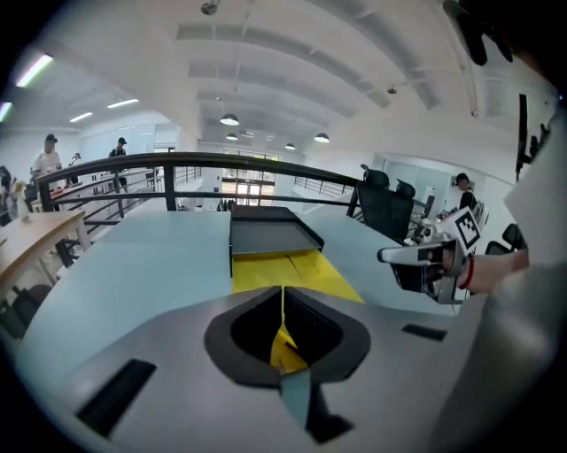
In the real scene, the black railing at (176, 161) and the spot at (401, 172) are separated by 643 cm, point to point.
The distance from the camera to the box at (271, 236) is 33 cm.
Between the spot at (338, 278) and the black railing at (176, 161), the one lying at greater depth is the black railing at (176, 161).
The camera is separated from the spot at (386, 169) by 448 cm.
